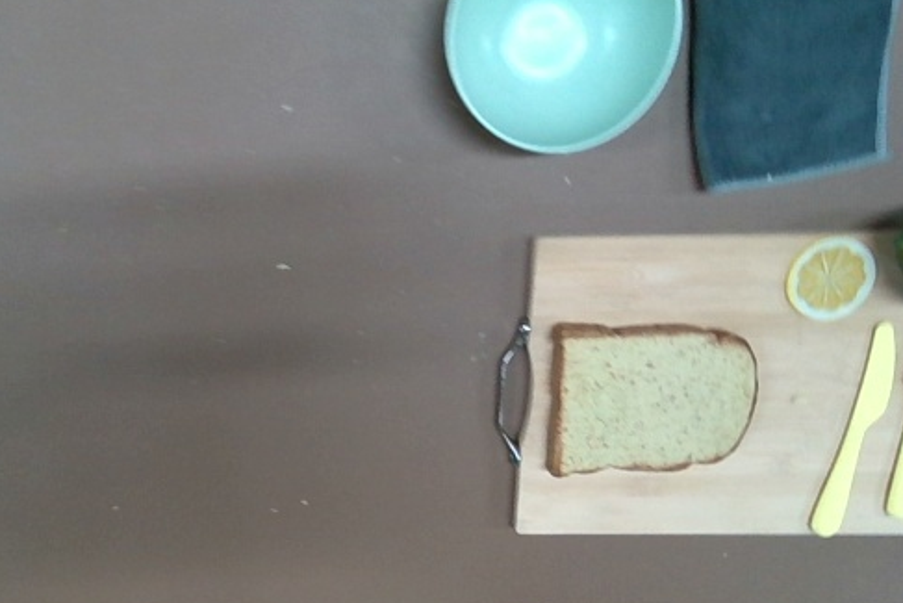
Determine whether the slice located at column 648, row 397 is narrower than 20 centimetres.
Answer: yes
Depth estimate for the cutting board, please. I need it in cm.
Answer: 50.2 centimetres
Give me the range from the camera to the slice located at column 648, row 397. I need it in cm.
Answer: 52.8 centimetres
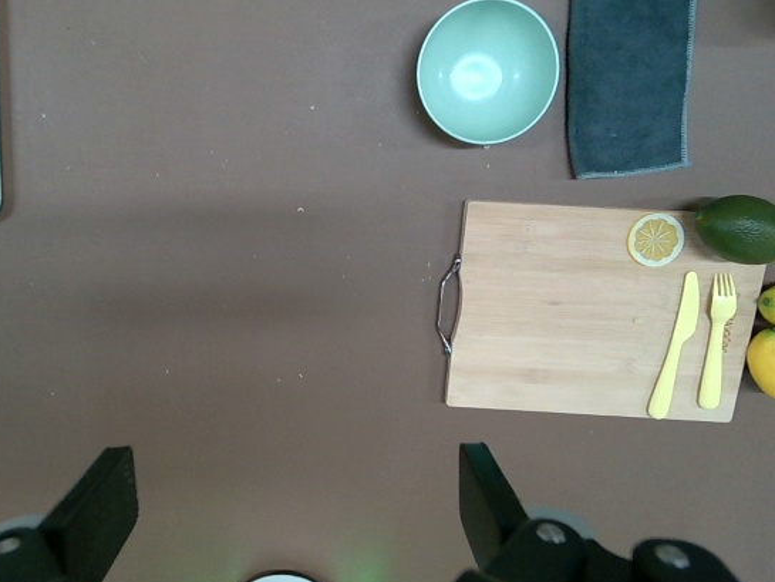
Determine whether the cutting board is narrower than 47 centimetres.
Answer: yes
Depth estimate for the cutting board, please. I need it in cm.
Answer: 61.0 centimetres
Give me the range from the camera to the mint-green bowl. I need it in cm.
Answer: 55.4 centimetres
